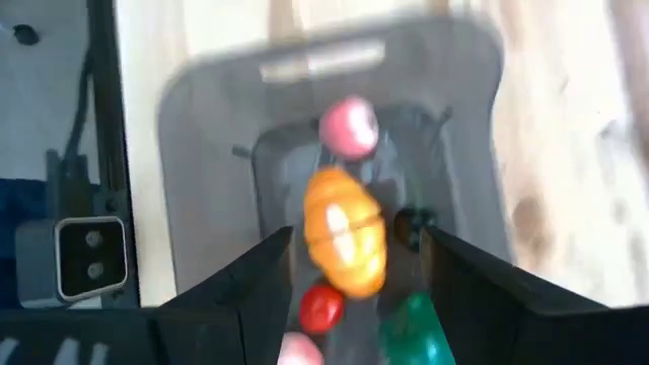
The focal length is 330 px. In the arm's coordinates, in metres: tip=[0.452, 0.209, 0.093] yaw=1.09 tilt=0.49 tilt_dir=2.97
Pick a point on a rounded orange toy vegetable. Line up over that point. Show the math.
Rounded orange toy vegetable: at (343, 221)
Spot straight below the gripper: (371, 230)
Error right in the picture ≈ -0.014 m
Error up in the picture ≈ 0.005 m
Picture right, in the arm's axes = (cos(yaw), sin(yaw)) = (cos(1.09), sin(1.09)) = (0.462, 0.887)
Picture up, in the arm's axes = (-sin(yaw), cos(yaw)) = (-0.887, 0.462)
Move = error right · picture right + error up · picture up = -0.014 · (0.462, 0.887) + 0.005 · (-0.887, 0.462) = (-0.011, -0.010) m
Target = tip + move = (0.452, 0.209) + (-0.011, -0.010) = (0.441, 0.199) m
Length of the move = √((-0.011)² + (-0.010)²) = 0.015 m
Lined up before the move (within 0.02 m)? 0.015 < 0.02, so yes
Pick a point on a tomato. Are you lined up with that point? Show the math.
Tomato: at (322, 300)
Spot straight below the gripper: (371, 230)
Error right in the picture ≈ -0.026 m
Error up in the picture ≈ -0.038 m
Picture right, in the arm's axes = (cos(yaw), sin(yaw)) = (cos(1.09), sin(1.09)) = (0.462, 0.887)
Picture up, in the arm's axes = (-sin(yaw), cos(yaw)) = (-0.887, 0.462)
Move = error right · picture right + error up · picture up = -0.026 · (0.462, 0.887) + (-0.038) · (-0.887, 0.462) = (0.022, -0.041) m
Target = tip + move = (0.452, 0.209) + (0.022, -0.041) = (0.474, 0.168) m
Length of the move = √(0.022² + (-0.041)²) = 0.047 m
Lined up (within 0.02 m)? 0.047 ≥ 0.02, so no
